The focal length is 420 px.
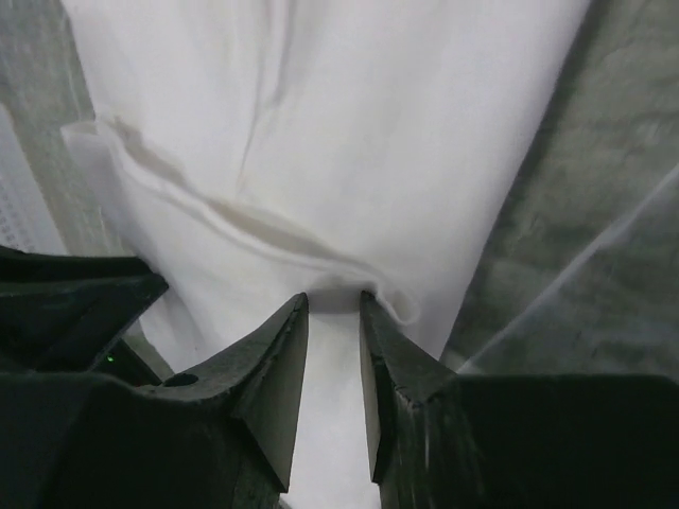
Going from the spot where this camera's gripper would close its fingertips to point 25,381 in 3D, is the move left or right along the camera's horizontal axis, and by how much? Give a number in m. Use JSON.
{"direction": "left", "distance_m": 0.021}

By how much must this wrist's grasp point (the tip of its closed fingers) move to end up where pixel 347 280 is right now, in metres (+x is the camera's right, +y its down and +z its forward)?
(0.005, -0.008, 0.002)

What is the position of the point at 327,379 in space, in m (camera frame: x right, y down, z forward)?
(-0.009, 0.057, 0.187)

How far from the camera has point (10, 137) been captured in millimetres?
468

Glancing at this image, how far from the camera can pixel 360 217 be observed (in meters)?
0.136

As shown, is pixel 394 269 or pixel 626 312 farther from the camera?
pixel 394 269

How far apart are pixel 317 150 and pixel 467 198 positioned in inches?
2.09

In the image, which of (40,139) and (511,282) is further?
(40,139)

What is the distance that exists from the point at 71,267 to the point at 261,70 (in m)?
0.206

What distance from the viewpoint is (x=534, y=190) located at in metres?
0.098

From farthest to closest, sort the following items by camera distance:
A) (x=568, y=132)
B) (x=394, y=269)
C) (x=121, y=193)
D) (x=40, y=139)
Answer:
(x=40, y=139) > (x=121, y=193) > (x=394, y=269) > (x=568, y=132)

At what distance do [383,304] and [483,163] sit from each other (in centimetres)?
6.1

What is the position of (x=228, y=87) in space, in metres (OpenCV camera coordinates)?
(-0.044, -0.061, 0.153)

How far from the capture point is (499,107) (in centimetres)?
9.4

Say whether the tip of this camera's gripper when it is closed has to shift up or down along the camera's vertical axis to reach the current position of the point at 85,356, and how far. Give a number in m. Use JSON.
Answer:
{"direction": "down", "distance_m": 0.044}

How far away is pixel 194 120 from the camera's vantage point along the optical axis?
0.177m

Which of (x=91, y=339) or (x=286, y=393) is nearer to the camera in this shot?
(x=286, y=393)

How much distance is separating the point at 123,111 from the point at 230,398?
20.5 centimetres

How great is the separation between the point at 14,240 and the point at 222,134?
25.80 inches

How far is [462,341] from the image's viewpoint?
0.134m

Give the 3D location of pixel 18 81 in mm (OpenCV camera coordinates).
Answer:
(-284, -148, 356)

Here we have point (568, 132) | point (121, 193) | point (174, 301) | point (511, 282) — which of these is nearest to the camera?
point (568, 132)

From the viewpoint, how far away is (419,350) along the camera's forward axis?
0.094 metres

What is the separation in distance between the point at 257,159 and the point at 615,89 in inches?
4.60

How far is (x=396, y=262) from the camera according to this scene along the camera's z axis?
13.4cm

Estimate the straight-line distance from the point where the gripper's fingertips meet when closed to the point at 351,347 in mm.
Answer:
29

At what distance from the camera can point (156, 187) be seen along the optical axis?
0.207 metres
